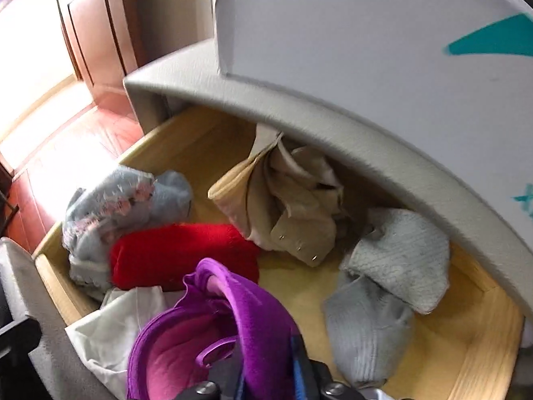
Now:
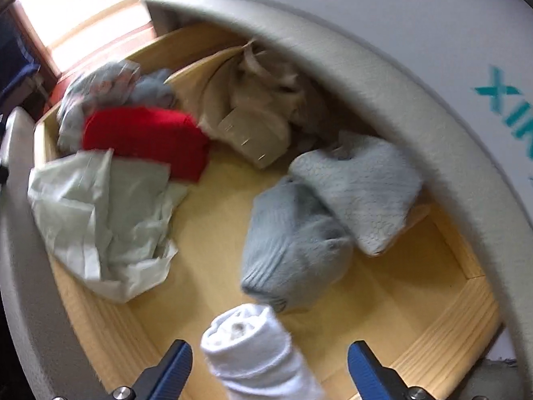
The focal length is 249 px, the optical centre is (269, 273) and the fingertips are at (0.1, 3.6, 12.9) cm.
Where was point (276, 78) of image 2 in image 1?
[316, 177]
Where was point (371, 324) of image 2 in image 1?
[431, 362]
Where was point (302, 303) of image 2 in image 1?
[393, 373]
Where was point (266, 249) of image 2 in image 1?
[361, 345]
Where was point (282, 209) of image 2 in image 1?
[359, 306]
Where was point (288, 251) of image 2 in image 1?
[379, 341]
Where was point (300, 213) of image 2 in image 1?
[373, 304]
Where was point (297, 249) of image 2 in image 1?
[385, 336]
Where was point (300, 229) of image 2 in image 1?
[379, 318]
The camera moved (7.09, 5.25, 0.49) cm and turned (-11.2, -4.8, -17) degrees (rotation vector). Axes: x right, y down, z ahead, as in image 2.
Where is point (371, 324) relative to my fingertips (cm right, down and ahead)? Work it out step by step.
Match in image 1: (431, 362)
Lens distortion: too large to triangulate
Depth: about 17.0 cm
Right of the camera: about 7.5 cm
Down from the camera: about 3.8 cm
From the fingertips = (right, down, depth) - fingertips = (7.5, 3.8, 17.0) - (0.1, 3.6, 12.9) = (7.4, 0.2, 4.1) cm
If I closed now, would that point be between the fingertips? no
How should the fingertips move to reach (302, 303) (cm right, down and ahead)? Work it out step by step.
Match in image 1: (393, 373)
Lens distortion: too large to triangulate
Depth: about 16.5 cm
Right of the camera = (x - centre x) * depth / focal length = (302 - 269) * 16.5 / 249 = 2.2 cm
Down from the camera = (y - centre y) * depth / focal length = (303 - 273) * 16.5 / 249 = 2.0 cm
From the fingertips = (right, down, depth) - fingertips = (2.2, 2.0, 16.5) - (0.1, 3.6, 12.9) = (2.1, -1.6, 3.6) cm
If I closed now, would that point be between the fingertips? no
